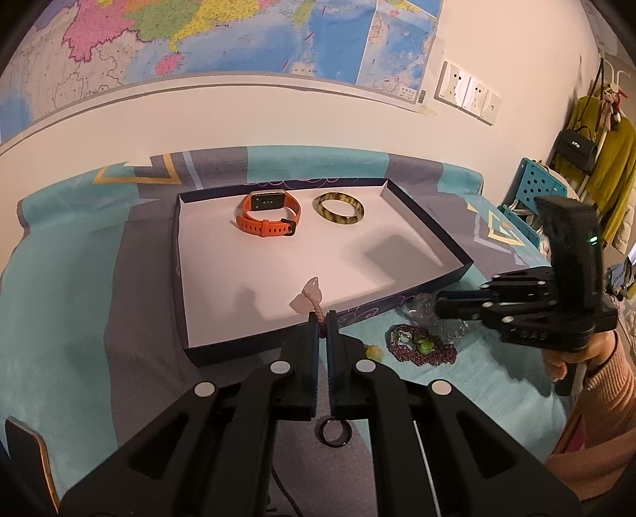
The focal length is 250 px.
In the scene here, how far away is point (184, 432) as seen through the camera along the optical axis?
46 millimetres

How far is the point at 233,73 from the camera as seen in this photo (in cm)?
24.0

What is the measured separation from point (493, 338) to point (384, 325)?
0.450 feet

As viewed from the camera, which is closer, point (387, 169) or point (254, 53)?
point (254, 53)

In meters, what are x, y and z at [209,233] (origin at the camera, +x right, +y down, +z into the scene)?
(-0.116, -0.024, 0.238)

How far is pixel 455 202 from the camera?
0.430 meters

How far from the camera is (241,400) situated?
6.2cm

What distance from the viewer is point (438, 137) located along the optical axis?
43.7 cm

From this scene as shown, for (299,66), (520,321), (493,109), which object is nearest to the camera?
(520,321)

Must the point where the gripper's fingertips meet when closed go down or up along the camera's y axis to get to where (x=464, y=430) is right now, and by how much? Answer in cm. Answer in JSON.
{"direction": "down", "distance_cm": 1.7}

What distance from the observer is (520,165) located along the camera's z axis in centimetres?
63.2

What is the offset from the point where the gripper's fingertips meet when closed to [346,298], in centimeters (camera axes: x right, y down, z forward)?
(2.4, 0.3, 8.4)

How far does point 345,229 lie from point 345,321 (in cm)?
13.1

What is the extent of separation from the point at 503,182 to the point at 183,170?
0.931 m

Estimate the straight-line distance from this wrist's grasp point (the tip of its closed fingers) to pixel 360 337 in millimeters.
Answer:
75

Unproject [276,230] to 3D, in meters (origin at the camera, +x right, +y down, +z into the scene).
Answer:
(-0.045, -0.027, 0.246)

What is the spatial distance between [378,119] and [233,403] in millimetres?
435

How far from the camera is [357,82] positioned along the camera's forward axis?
308 millimetres

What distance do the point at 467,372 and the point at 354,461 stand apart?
0.130 m

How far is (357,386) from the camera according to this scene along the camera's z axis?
7.3 cm

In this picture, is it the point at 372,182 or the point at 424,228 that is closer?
the point at 424,228

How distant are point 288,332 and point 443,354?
5.54 inches

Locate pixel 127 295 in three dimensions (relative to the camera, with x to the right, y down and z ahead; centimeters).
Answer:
(-17.0, 3.5, 16.4)

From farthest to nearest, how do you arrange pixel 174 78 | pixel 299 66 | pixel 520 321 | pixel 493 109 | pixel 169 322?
pixel 493 109, pixel 299 66, pixel 174 78, pixel 169 322, pixel 520 321

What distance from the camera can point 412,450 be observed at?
42 mm

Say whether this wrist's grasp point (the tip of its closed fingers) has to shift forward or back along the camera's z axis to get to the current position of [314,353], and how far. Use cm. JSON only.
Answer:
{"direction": "back", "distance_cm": 4.1}

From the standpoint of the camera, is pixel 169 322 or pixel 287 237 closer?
pixel 169 322
